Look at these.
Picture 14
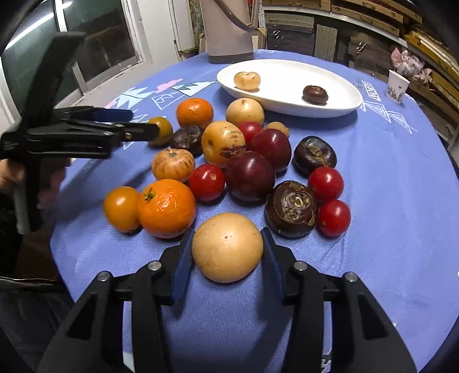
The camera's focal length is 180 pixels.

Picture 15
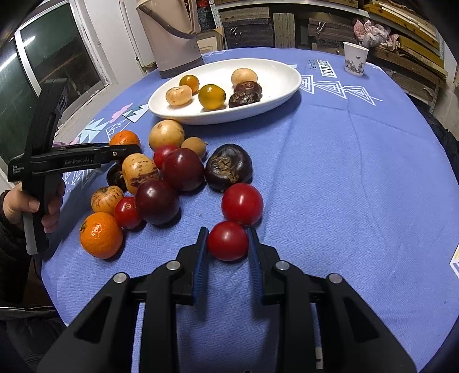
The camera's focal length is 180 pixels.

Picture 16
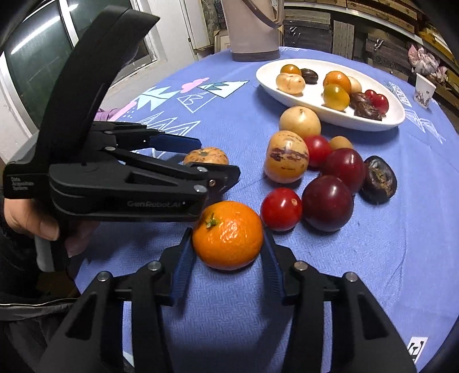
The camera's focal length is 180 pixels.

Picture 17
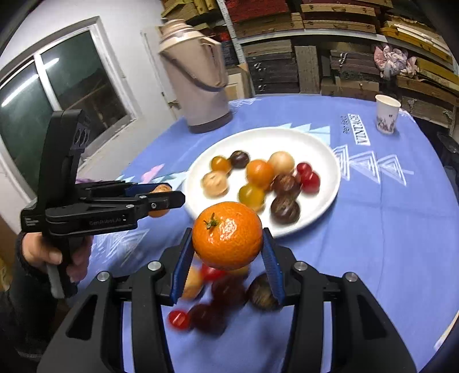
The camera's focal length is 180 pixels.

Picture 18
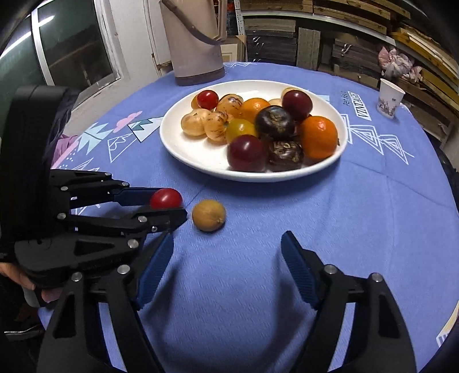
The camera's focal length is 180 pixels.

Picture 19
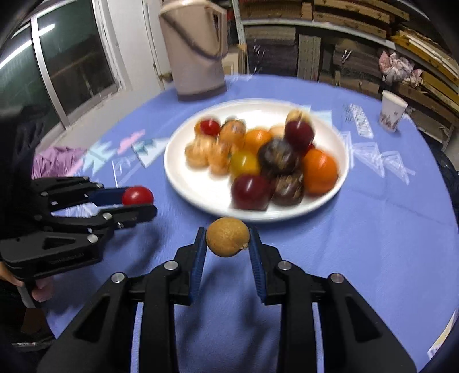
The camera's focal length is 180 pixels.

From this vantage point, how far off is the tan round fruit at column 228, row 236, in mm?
Roughly 107 mm.

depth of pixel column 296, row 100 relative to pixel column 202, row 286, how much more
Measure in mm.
Roughly 233 mm.

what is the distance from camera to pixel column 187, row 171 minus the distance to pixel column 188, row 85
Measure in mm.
Roughly -184 mm.

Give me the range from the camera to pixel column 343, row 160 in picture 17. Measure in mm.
Roughly 274 mm.

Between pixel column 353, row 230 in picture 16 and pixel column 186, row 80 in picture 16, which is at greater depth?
Pixel column 186, row 80 in picture 16.

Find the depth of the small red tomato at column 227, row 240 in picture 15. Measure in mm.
Roughly 107 mm.

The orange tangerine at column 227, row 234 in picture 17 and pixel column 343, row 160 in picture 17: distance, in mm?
Roughly 290 mm.

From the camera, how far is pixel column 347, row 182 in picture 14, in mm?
Roughly 146 mm.

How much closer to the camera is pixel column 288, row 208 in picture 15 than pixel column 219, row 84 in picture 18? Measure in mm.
155 mm.

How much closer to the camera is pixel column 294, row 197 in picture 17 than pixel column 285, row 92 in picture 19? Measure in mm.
182 mm.

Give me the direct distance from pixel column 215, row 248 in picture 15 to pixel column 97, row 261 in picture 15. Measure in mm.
Roughly 137 mm.

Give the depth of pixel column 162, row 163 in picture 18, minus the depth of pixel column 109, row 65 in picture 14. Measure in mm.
-661 mm.

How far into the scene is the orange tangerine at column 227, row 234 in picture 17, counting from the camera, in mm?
Roughly 98 mm.

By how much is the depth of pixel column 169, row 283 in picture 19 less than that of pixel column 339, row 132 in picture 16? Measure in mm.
108 mm.

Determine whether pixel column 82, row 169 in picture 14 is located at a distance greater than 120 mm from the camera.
Yes.

